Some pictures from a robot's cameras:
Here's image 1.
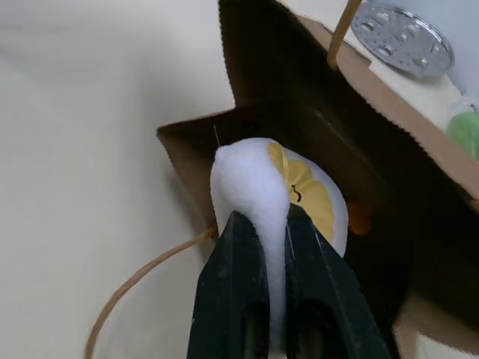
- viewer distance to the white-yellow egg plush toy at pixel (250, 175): 3.1 inches
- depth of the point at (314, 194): 5.6 inches
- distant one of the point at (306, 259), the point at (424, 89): the point at (424, 89)
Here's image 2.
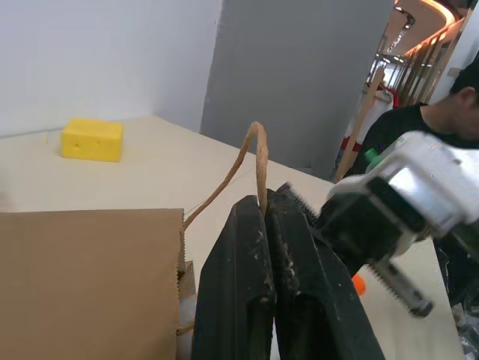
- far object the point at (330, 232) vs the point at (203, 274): the point at (330, 232)
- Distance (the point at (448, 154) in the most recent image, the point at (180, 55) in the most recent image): 33.1 inches
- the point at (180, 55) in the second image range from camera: 33.6 inches
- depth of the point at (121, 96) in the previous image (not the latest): 9.6 inches
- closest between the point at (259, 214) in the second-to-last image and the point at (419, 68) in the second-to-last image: the point at (259, 214) in the second-to-last image
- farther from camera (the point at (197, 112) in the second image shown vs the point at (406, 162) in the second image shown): the point at (197, 112) in the second image shown
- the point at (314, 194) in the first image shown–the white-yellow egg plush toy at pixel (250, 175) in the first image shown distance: 2.8 inches
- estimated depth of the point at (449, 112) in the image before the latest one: 16.3 inches
